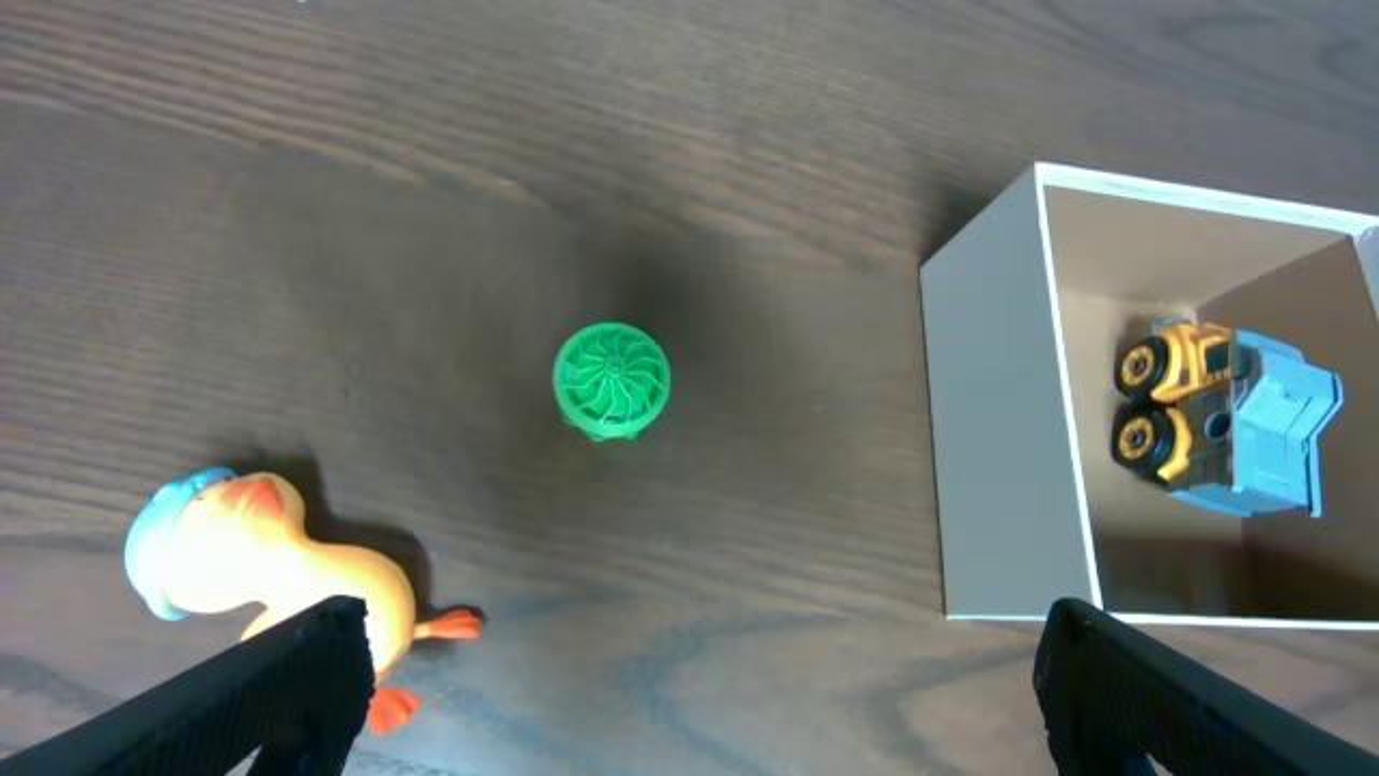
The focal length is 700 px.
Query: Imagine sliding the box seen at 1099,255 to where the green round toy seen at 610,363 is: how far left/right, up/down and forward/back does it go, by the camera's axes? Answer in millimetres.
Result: left by 242, down by 56, back by 46
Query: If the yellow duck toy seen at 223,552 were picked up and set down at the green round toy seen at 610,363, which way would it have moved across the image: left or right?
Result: right
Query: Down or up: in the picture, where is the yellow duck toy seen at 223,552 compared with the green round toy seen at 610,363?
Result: down
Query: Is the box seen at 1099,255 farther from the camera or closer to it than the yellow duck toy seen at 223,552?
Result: farther
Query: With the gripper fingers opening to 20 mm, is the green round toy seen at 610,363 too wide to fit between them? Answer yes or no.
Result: yes
